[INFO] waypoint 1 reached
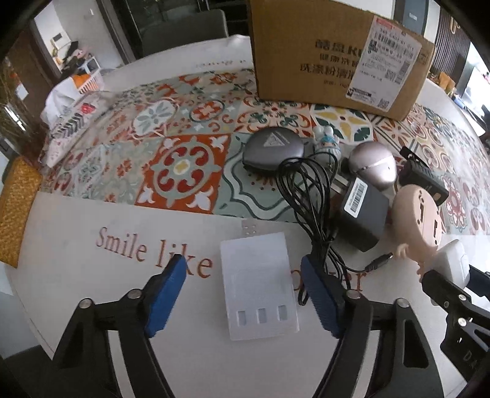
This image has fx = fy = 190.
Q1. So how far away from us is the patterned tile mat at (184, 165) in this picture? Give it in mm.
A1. 196 mm.

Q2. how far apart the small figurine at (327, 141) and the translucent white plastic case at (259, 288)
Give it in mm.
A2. 142 mm.

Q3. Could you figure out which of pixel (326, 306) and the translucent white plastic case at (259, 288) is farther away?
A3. The translucent white plastic case at (259, 288).

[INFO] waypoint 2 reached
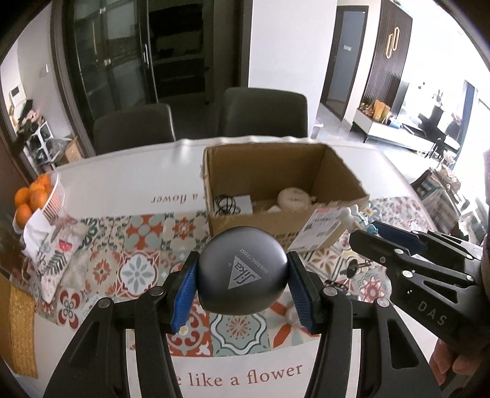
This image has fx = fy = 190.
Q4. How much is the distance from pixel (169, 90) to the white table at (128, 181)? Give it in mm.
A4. 3093 mm.

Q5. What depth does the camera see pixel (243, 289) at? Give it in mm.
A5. 97 mm.

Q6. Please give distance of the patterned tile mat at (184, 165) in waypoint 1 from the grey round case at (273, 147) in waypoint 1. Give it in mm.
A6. 99 mm.

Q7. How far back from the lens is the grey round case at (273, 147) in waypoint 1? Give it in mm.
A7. 158 mm.

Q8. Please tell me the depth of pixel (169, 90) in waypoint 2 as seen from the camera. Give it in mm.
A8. 2638 mm.

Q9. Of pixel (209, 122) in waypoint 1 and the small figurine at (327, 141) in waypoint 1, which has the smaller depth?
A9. The small figurine at (327, 141) in waypoint 1.

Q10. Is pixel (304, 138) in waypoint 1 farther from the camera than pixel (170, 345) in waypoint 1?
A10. Yes.

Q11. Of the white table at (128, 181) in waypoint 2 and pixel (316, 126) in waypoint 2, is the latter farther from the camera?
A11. Yes.

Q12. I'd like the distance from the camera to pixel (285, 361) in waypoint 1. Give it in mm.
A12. 110 mm.

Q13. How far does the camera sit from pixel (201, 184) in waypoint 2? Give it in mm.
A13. 463 mm.

